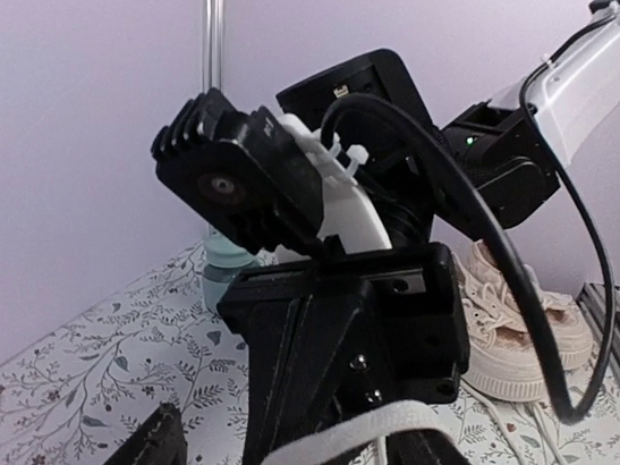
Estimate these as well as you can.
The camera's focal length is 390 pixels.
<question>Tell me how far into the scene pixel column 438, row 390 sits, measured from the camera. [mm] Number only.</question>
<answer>144</answer>
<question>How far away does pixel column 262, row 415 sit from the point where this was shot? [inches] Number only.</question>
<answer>4.4</answer>
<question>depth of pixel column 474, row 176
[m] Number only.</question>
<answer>0.198</answer>
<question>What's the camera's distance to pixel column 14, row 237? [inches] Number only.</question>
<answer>14.1</answer>
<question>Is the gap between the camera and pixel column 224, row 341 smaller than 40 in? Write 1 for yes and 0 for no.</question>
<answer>1</answer>
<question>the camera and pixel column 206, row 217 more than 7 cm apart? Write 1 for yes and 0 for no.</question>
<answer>1</answer>
